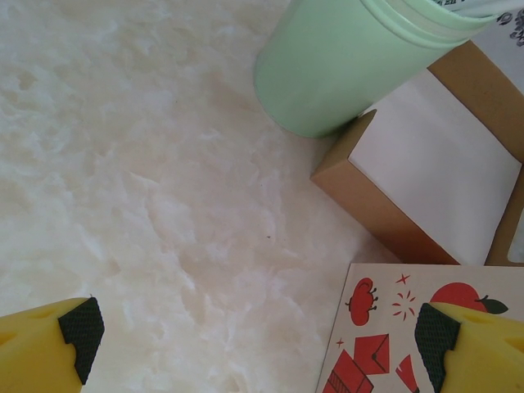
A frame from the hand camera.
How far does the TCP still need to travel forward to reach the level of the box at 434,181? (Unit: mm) roughly 235 millimeters
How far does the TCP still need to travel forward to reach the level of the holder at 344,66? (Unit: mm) roughly 155 millimeters
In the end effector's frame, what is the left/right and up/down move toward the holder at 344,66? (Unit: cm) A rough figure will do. 5 centimeters to the right; 6 centimeters up
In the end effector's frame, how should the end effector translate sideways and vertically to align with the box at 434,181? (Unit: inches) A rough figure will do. 7 inches to the right; 2 inches down
